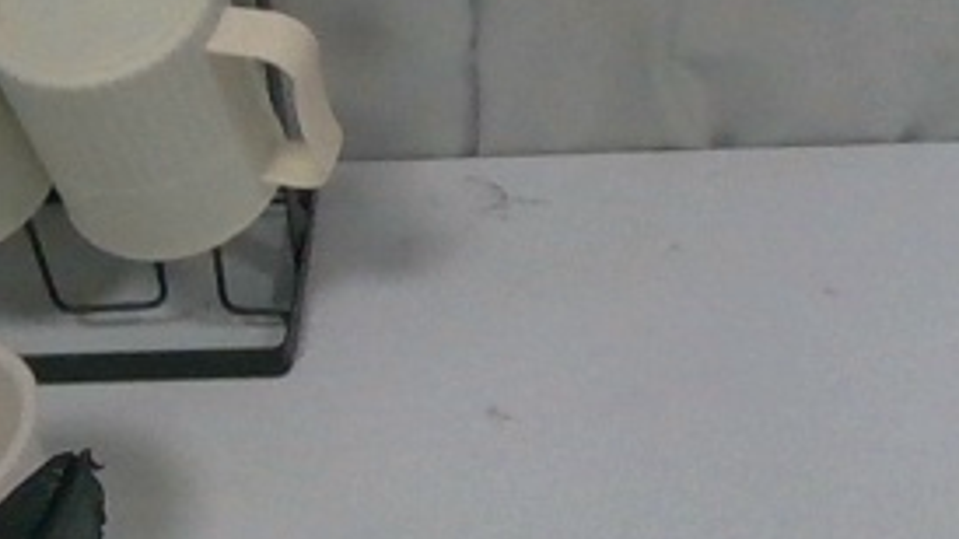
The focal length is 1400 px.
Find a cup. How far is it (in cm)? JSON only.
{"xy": [120, 47], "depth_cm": 41.3}
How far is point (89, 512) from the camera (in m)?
0.10
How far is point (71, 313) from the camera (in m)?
0.54
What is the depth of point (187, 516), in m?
0.45
